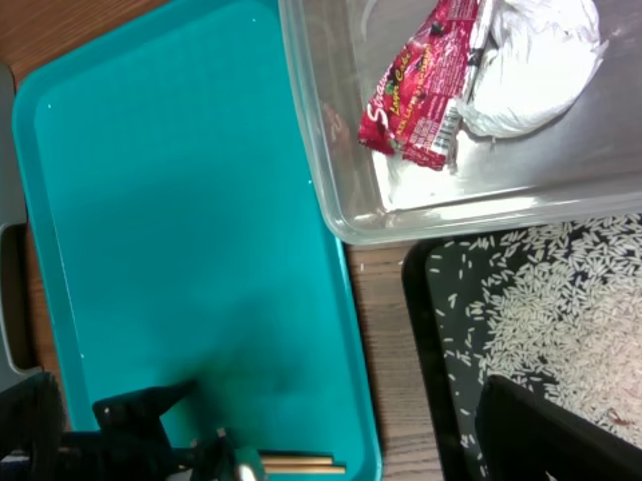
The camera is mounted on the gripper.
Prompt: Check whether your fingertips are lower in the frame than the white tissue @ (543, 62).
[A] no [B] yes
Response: B

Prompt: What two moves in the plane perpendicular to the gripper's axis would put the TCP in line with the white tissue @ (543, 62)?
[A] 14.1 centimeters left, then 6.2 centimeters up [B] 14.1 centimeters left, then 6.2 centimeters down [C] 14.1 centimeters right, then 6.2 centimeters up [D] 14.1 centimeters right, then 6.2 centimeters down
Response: C

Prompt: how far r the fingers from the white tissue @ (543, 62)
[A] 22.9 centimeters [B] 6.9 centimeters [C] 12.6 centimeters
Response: A

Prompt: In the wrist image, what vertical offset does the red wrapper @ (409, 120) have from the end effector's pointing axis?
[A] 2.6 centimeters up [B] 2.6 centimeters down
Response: A

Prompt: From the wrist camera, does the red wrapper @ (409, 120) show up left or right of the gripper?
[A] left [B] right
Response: B

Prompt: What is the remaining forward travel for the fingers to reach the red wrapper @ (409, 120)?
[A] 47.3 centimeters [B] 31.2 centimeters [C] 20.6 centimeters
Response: C

